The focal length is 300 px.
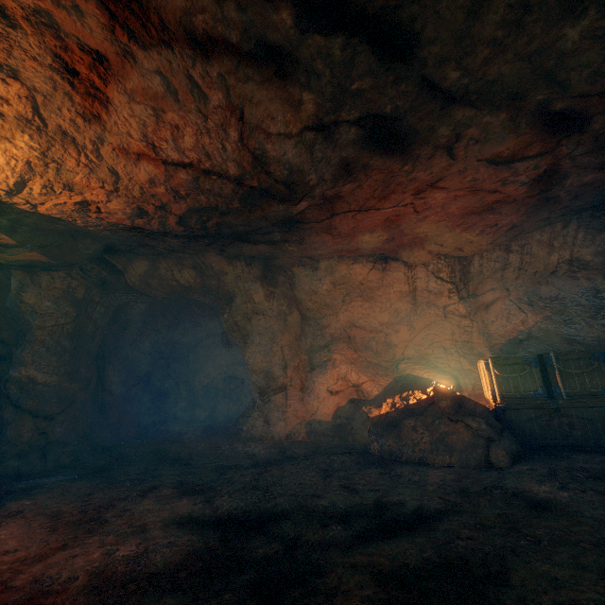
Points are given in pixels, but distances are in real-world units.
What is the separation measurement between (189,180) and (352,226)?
3.77 m

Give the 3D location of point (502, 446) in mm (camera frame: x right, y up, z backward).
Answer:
(3467, -2500, -5246)

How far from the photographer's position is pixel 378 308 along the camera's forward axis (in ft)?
32.7

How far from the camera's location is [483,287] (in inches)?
369

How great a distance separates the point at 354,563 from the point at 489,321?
29.1 ft

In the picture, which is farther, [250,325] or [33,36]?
[250,325]

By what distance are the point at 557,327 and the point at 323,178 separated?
7800mm

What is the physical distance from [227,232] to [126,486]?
202 inches

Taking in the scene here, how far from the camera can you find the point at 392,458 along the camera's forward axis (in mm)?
6090

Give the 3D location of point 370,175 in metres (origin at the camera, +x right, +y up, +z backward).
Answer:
(1.13, 2.13, -5.07)

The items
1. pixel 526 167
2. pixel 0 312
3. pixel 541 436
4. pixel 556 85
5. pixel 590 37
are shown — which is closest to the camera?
pixel 590 37

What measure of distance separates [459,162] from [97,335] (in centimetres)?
1115

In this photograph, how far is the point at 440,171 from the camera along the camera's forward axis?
517 cm

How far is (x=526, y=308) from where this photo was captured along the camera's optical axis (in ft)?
28.9

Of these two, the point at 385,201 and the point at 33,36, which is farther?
the point at 385,201

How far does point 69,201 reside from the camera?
5.01 m

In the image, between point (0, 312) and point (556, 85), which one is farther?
point (0, 312)

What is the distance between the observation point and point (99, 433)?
372 inches

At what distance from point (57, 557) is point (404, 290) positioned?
9462mm

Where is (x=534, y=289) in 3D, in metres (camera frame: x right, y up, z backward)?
(6.90, 0.38, -8.99)

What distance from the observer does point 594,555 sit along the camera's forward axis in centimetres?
251

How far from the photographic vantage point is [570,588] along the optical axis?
85.4 inches

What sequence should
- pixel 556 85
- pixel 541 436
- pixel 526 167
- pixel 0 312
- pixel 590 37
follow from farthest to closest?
pixel 0 312, pixel 541 436, pixel 526 167, pixel 556 85, pixel 590 37
